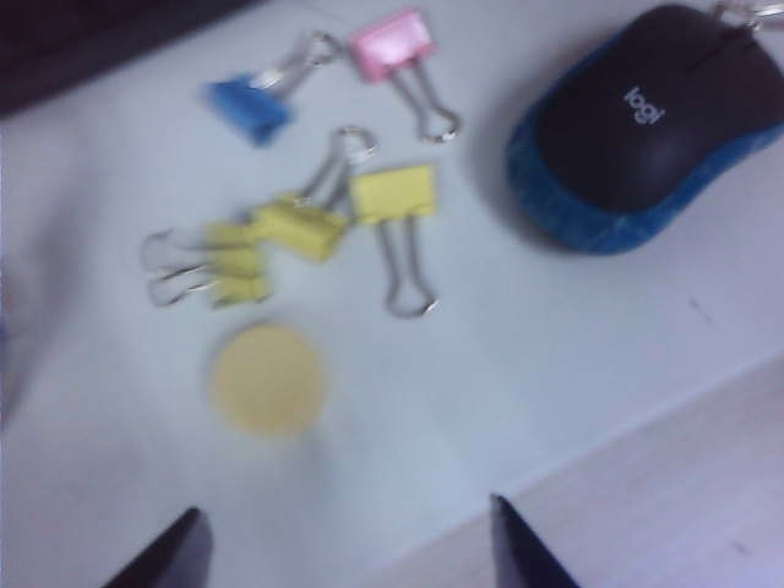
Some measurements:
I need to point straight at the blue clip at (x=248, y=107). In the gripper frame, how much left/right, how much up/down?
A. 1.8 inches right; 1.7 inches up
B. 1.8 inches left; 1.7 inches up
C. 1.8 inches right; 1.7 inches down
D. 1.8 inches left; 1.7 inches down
B
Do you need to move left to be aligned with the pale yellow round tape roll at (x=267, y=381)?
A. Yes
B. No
A
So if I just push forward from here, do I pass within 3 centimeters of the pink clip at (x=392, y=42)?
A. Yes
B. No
B
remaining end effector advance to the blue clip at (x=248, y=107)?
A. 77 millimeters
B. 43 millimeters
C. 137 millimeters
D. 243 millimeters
C
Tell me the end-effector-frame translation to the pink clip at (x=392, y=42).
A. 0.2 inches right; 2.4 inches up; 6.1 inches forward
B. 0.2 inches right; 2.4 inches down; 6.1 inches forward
A
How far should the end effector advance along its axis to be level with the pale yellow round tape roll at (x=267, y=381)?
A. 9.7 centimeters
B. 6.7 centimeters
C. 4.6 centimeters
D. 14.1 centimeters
B
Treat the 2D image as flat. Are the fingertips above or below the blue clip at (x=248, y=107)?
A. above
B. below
B
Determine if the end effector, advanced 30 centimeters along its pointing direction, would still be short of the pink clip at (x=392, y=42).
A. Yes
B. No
B
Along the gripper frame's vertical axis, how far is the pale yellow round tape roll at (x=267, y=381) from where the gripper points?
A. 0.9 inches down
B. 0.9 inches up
A
